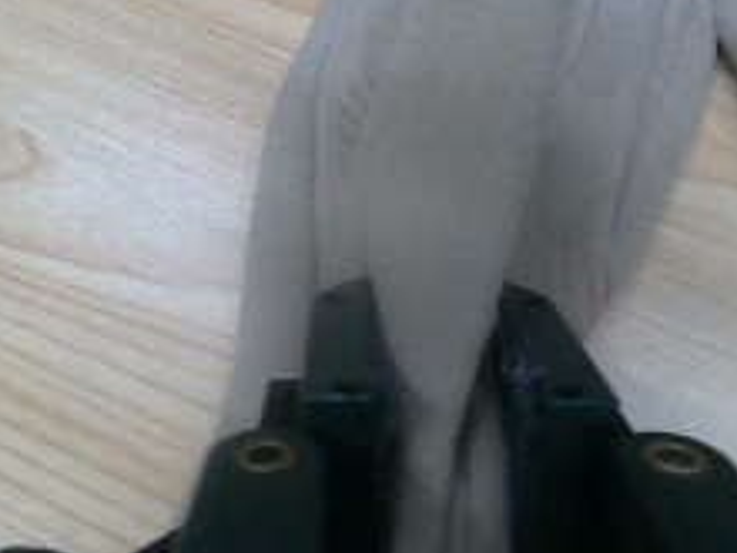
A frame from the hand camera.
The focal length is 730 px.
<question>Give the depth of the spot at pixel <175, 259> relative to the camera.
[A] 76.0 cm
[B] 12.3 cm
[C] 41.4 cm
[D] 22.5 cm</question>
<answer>B</answer>
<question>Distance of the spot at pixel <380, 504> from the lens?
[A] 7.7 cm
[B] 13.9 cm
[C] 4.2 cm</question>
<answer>A</answer>
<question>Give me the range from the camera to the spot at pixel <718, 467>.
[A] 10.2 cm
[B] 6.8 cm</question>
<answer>B</answer>
